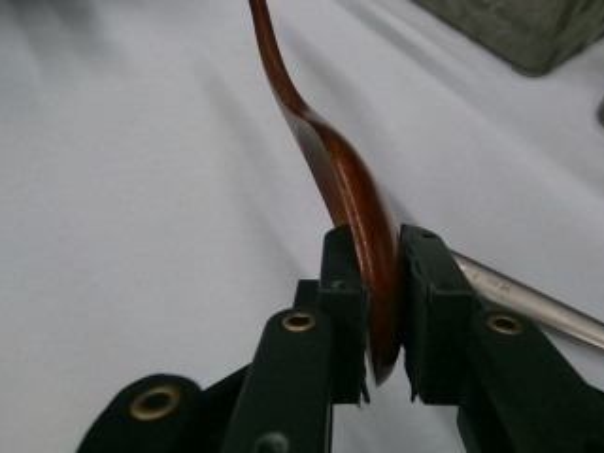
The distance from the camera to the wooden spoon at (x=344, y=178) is 9.0 cm.
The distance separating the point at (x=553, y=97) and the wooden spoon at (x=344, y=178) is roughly 14.3 cm.
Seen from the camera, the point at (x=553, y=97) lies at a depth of 17.5 cm.
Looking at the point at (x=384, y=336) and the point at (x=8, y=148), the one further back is the point at (x=8, y=148).
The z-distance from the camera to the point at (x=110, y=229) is 18.6 cm.
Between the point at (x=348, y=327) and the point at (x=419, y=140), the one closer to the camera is the point at (x=348, y=327).
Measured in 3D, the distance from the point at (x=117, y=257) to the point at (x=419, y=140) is 13.8 cm.
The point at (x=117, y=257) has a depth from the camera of 17.7 cm.
